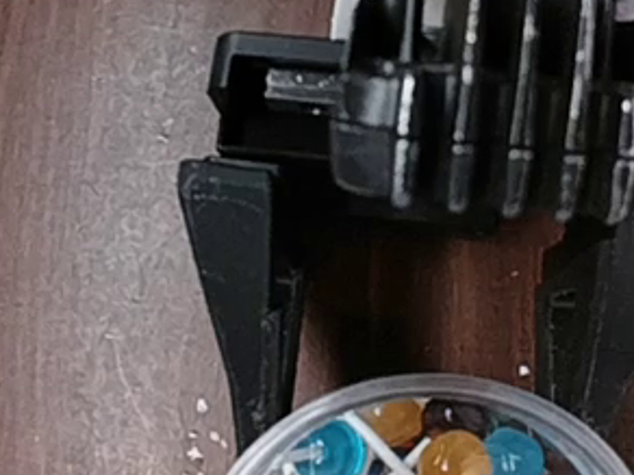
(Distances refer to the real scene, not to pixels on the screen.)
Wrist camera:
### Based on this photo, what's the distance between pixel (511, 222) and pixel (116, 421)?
13.6 centimeters

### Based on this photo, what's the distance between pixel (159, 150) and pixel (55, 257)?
4.9 centimeters

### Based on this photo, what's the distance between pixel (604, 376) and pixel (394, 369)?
8.1 centimeters

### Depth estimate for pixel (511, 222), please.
21.8 centimeters

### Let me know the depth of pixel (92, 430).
21.9 centimeters

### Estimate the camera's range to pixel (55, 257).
23.0 centimeters

